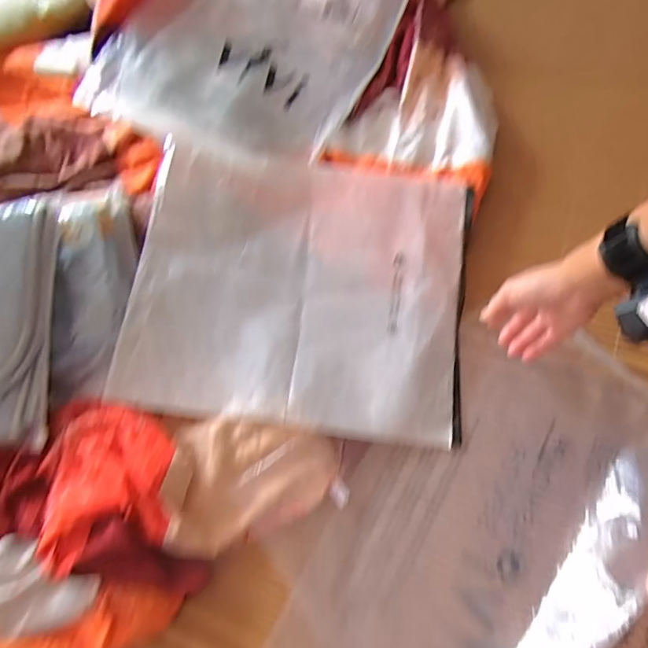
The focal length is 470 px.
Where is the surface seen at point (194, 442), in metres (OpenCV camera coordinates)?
(-0.147, 0.135, 0.532)

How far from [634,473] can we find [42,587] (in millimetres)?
621

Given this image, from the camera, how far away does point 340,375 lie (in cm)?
55.6

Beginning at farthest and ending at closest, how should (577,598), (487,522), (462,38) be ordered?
1. (462,38)
2. (487,522)
3. (577,598)

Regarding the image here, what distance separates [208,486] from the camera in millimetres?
515

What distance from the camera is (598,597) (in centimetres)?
43.2

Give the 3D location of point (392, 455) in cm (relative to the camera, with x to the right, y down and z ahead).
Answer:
(7.8, 15.0, 53.3)

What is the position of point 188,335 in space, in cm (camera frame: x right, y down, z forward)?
(-16.4, 1.4, 56.3)

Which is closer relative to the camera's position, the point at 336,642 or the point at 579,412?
the point at 336,642

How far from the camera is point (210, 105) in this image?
2.250 feet

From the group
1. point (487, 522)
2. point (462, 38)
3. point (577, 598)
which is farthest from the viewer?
point (462, 38)

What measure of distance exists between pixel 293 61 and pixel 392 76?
15.3cm

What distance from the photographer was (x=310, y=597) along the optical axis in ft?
1.611

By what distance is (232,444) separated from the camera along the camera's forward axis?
0.529m

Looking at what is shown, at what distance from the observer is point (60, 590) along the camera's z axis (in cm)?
47.8

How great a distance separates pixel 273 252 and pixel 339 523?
0.336 m

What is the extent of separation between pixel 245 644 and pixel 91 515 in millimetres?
208

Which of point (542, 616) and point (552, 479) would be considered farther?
point (552, 479)

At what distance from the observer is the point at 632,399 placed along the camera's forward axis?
0.516 m

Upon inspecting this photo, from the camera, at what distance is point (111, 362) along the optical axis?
563 millimetres

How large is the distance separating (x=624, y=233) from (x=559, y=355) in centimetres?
22.1

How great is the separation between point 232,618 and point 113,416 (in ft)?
0.832

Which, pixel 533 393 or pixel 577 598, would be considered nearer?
pixel 577 598
